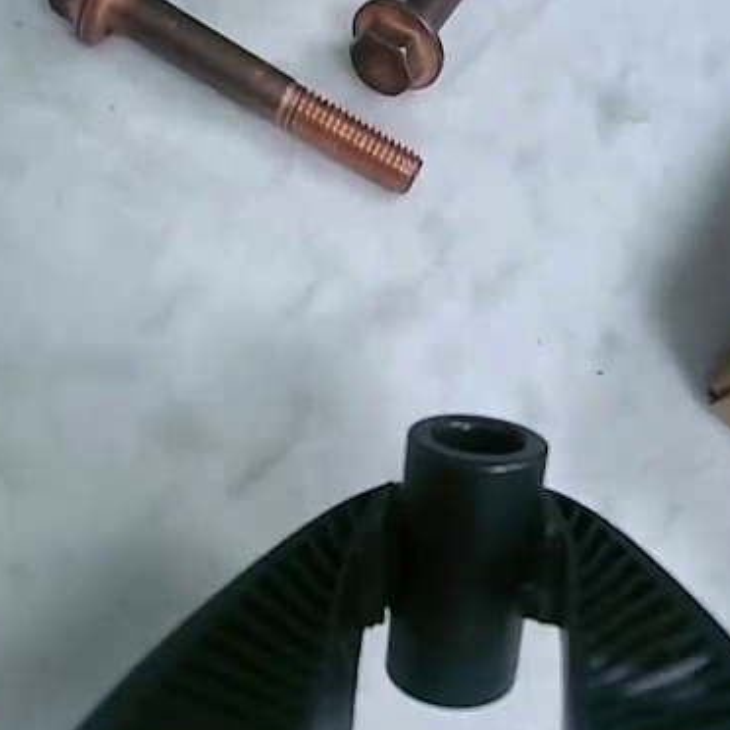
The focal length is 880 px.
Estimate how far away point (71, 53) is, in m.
0.164
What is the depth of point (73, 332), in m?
0.149
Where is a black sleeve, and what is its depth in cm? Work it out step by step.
Location: (469, 562)
Endpoints: (451, 708), (477, 416)
Size in the image = sqrt((477 - 451)^2 + (708 - 416)^2) = 293 px
Actual size ≈ 4.0 cm
Distance = focal length * actual size / size in the image = 880 * 4.0 / 293 = 12.0 cm
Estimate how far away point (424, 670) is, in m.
0.120
